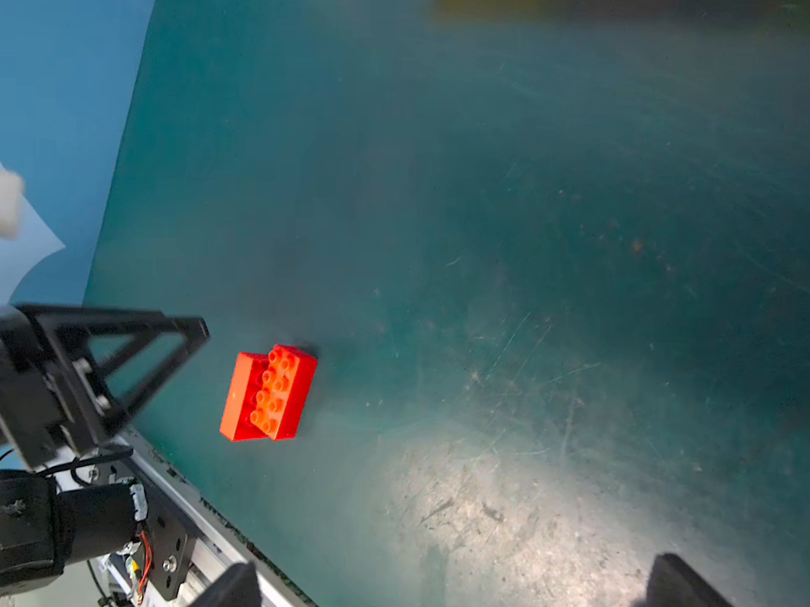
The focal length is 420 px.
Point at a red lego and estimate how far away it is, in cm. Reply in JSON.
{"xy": [271, 381], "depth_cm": 32.6}
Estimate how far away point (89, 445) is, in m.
0.21
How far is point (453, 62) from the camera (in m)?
0.29
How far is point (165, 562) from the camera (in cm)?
38.4
